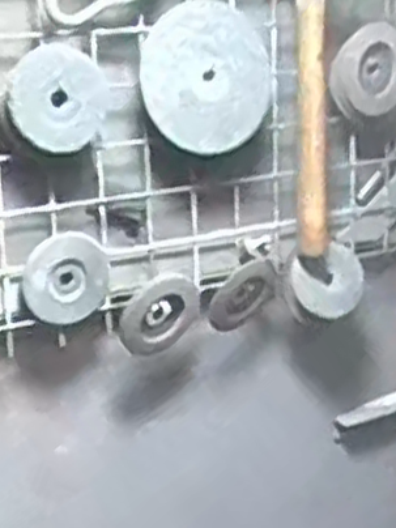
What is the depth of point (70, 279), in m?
0.91
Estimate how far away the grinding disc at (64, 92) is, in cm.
85.5
